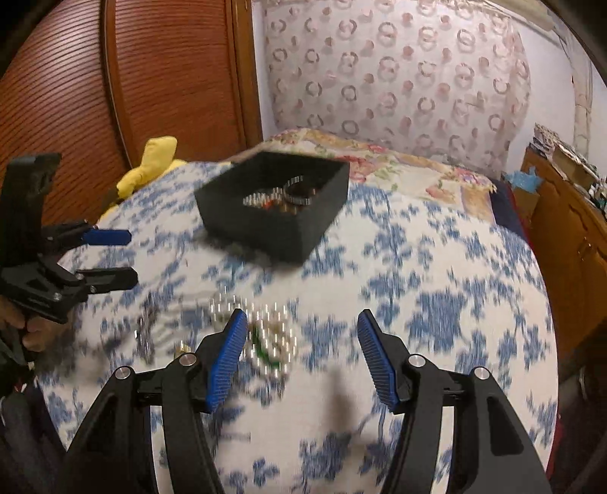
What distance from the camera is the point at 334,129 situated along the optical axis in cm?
189.3

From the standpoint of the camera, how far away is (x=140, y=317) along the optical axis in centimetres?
17.8

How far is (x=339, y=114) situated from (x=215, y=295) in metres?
2.073

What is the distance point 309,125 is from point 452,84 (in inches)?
53.97

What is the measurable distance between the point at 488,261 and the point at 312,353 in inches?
8.67

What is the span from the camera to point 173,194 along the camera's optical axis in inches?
13.75

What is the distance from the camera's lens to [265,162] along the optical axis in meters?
0.304

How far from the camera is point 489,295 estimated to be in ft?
0.570

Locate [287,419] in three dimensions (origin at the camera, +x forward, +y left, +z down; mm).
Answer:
(122, 9, 103)

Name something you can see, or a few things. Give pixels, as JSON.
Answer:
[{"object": "pearl strand", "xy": [271, 334]}]

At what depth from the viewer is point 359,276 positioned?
20.4 centimetres

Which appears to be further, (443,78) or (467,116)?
(467,116)

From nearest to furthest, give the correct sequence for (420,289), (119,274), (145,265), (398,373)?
1. (398,373)
2. (119,274)
3. (420,289)
4. (145,265)

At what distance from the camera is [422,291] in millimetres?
187

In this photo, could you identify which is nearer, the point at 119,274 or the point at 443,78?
the point at 119,274

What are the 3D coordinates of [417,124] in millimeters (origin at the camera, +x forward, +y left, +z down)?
(1532, -943, -1089)

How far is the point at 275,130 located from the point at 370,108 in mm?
1007

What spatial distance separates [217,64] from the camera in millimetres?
844
